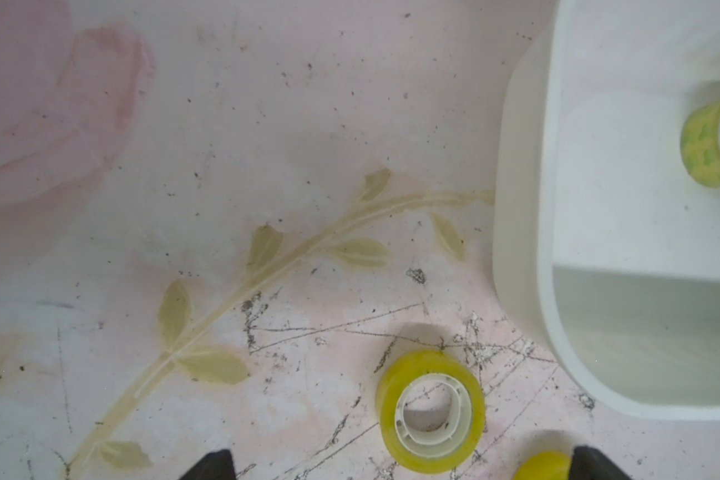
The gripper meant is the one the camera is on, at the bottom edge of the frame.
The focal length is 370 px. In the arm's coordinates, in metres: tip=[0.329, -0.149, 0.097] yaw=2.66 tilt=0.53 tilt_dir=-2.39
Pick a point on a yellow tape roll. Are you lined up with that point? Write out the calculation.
Yellow tape roll: at (425, 451)
Going straight down, the gripper lands at: (369, 381)
Gap right in the image ≈ 0.023 m
Gap up in the image ≈ -0.027 m
Image right, in the arm's axes = (cos(yaw), sin(yaw)) = (cos(2.66), sin(2.66)) = (-0.886, 0.463)
Image up, in the arm's axes = (-sin(yaw), cos(yaw)) = (-0.463, -0.886)
Move = gap right * image right + gap up * image up = 0.023 * (-0.886, 0.463) + (-0.027) * (-0.463, -0.886) = (-0.008, 0.035) m
New position = tip + move = (0.329, -0.149) + (-0.008, 0.035) = (0.321, -0.114) m
Length of the move = sqrt((-0.008)^2 + 0.035^2) = 0.036 m
Lined up (within 0.02 m)? 0.036 >= 0.02, so no
